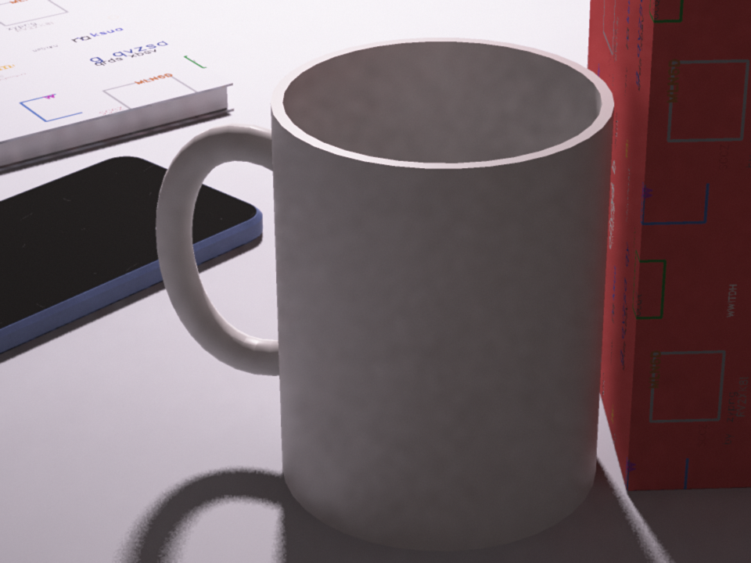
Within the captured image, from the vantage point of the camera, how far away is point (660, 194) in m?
0.511

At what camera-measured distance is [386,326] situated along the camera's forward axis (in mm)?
500

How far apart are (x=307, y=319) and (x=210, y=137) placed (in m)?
0.058

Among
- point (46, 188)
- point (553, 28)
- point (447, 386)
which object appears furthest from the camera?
point (553, 28)

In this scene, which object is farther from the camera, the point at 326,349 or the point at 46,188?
the point at 46,188

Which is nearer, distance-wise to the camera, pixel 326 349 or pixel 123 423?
pixel 326 349

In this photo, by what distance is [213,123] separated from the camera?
2.551 ft

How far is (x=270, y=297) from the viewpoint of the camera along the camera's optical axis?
65.2 cm

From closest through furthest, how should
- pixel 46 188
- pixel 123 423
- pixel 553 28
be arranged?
pixel 123 423
pixel 46 188
pixel 553 28

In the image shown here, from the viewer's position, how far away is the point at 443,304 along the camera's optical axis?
495 millimetres

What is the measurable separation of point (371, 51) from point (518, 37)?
1.038ft

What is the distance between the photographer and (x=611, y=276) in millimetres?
568

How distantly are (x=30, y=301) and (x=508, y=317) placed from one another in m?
0.192

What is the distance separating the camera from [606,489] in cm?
55.3

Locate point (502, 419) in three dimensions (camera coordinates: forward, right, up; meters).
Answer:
(0.513, 0.032, -0.034)

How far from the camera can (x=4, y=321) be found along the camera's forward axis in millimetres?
622

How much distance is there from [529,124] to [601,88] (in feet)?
0.121

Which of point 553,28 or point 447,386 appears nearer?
point 447,386

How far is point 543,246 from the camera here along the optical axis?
49.5 cm

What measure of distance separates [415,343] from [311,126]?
75 millimetres

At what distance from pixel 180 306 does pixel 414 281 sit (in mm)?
94

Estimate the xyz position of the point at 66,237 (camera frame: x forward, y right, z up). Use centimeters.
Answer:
(67.3, -10.1, 1.4)

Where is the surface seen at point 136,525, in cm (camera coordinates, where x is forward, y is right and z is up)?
(53.9, -6.3, -6.4)
